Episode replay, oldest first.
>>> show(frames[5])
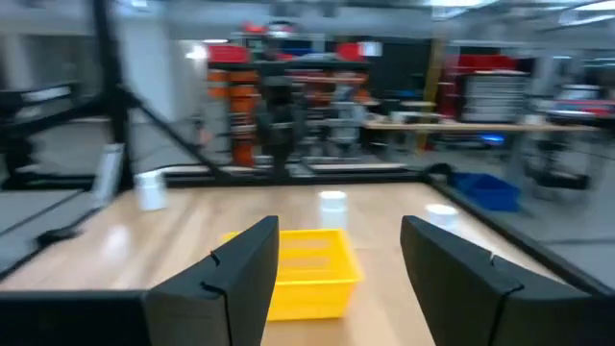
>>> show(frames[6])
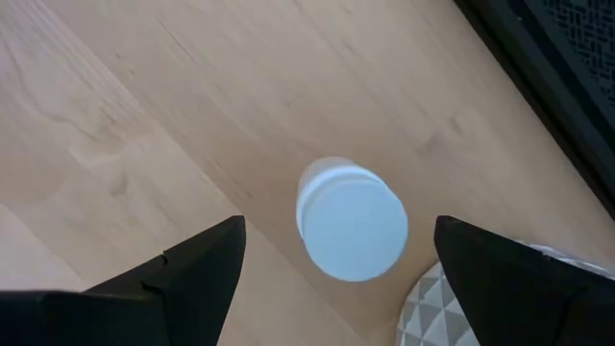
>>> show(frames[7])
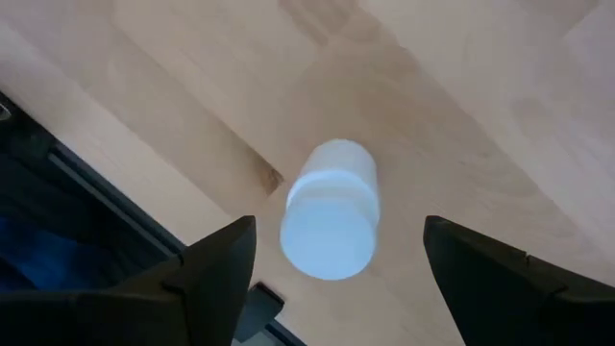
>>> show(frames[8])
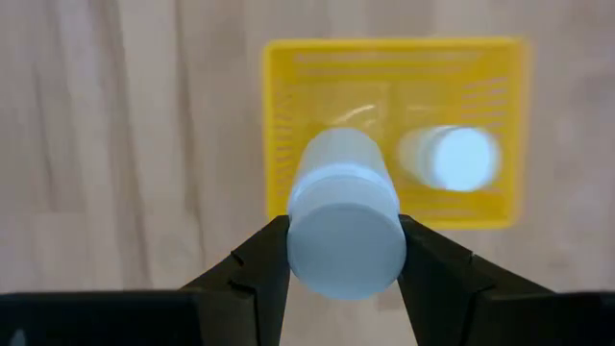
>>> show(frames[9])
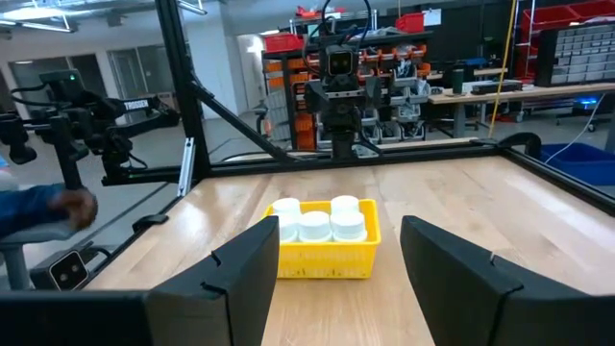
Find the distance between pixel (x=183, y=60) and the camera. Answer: 2.2 feet.
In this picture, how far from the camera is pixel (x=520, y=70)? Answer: 13.8 feet.
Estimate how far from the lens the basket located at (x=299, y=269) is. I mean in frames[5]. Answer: 1.3 feet.
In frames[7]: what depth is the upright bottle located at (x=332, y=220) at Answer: 0.4 feet.
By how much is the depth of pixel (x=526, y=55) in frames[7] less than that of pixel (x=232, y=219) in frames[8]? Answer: 0.4 feet.
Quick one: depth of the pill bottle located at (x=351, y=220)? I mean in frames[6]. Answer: 0.3 feet.
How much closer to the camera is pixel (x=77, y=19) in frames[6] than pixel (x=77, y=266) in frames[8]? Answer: 0.3 feet.
